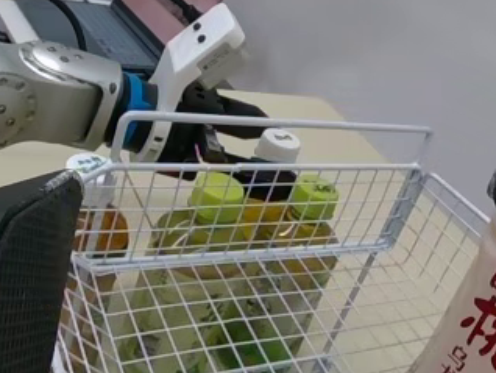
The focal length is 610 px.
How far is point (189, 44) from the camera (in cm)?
37.4
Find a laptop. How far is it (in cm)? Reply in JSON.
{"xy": [128, 31], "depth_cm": 120.2}
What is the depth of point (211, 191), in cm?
34.2
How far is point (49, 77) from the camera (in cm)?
34.5
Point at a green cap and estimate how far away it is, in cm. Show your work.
Pixel: (219, 195)
Edge pixels: (191, 198), (244, 198)
Span in the image = 244 − 191 = 53 px
True span ≈ 3.0 cm
Depth = focal length × true span / span in the image = 610 × 3.0 / 53 = 34.5 cm
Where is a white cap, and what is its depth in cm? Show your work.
Pixel: (278, 145)
Edge pixels: (260, 140), (298, 153)
Span in the image = √((298 − 260)² + (153 − 140)²) = 40 px
True span ≈ 2.7 cm
Depth = focal length × true span / span in the image = 610 × 2.7 / 40 = 41.2 cm
